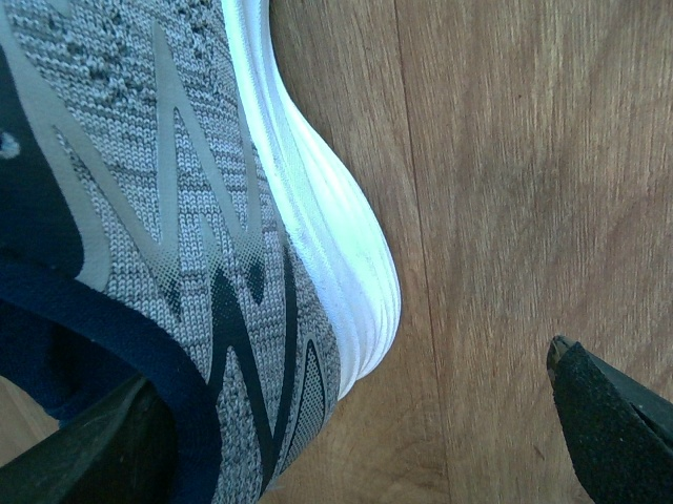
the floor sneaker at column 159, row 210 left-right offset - 0.043 metres to the left
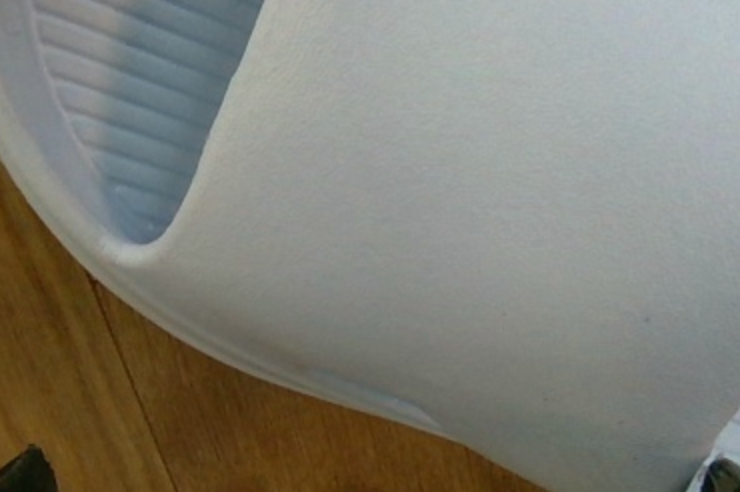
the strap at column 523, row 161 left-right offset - 0.015 metres to the right
